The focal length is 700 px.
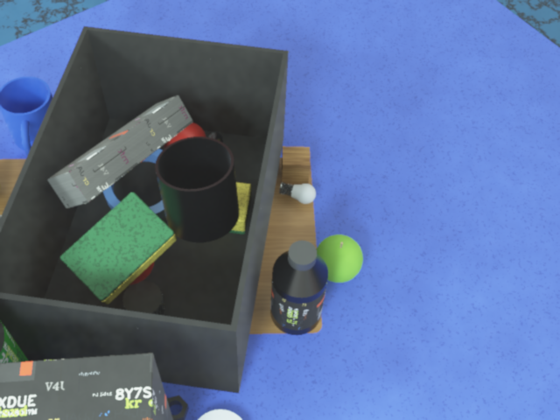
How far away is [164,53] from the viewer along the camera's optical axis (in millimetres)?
894

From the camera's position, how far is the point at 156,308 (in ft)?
2.686

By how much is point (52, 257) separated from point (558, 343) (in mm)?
625

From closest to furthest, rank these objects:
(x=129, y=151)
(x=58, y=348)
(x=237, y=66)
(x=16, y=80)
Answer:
(x=58, y=348) < (x=129, y=151) < (x=237, y=66) < (x=16, y=80)

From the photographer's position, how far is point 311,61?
1099 mm

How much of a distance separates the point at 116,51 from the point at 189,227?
284mm

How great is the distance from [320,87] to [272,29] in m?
0.146

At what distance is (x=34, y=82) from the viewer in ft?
3.154

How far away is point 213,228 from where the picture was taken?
0.771 m

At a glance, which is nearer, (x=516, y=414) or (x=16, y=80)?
(x=516, y=414)

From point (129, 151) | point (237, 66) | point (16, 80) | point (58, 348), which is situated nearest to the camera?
point (58, 348)

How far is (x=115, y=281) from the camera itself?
0.759 m

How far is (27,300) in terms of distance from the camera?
0.668 metres

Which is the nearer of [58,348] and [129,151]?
[58,348]

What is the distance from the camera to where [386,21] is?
1.157m

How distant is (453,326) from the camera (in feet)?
2.798

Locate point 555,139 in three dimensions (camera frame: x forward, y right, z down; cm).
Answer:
(102.5, 40.3, -10.3)

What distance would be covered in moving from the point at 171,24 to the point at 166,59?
0.852 feet

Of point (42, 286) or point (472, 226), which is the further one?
point (472, 226)

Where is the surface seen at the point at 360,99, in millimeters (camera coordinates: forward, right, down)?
(1057, 121, -167)

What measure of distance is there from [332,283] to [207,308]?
158 mm

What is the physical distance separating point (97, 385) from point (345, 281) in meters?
0.363

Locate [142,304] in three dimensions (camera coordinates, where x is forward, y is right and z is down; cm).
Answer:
(82.1, -16.1, 11.0)
